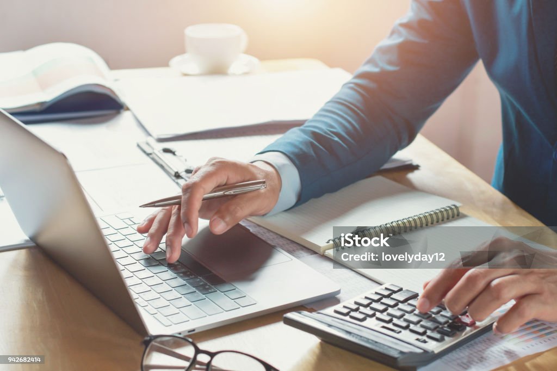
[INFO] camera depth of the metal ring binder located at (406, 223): 958 mm
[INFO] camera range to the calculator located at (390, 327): 762 mm
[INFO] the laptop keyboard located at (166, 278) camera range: 840 mm
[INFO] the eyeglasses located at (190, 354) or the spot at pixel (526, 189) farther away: the spot at pixel (526, 189)
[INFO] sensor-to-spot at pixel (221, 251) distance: 895 mm
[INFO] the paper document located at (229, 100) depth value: 1380 mm
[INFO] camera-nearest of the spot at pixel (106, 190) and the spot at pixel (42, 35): the spot at pixel (106, 190)
